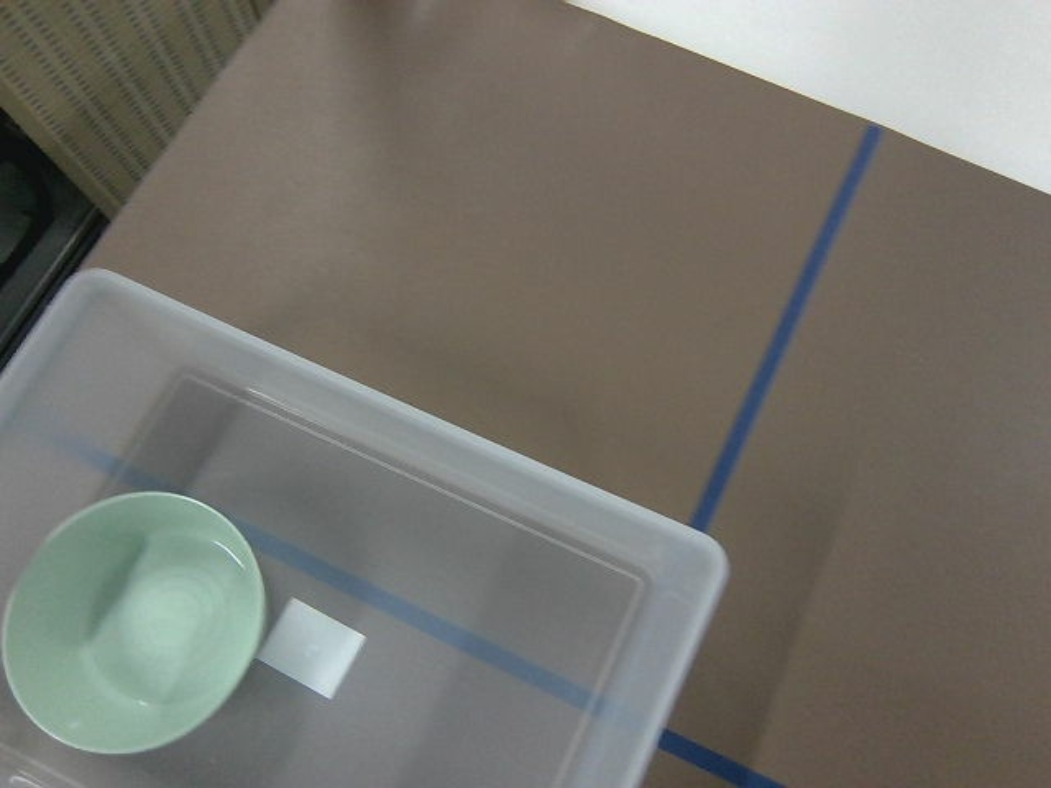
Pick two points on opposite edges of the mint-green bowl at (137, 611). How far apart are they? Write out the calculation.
Physical size: about 12.6 cm
Opposite edges: (33, 556), (232, 689)
Size in pixels = sqrt((232 - 33)^2 + (689 - 556)^2) = 239 px
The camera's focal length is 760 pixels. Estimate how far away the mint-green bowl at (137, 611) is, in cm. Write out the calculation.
Distance = focal length * physical size / size in pixels = 760 * 12.6 / 239 = 40.1 cm
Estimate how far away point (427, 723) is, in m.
0.405
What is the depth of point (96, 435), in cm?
44.4
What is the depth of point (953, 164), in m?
0.493
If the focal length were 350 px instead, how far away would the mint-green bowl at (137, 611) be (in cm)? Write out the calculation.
Distance = focal length * physical size / size in pixels = 350 * 12.6 / 239 = 18.5 cm
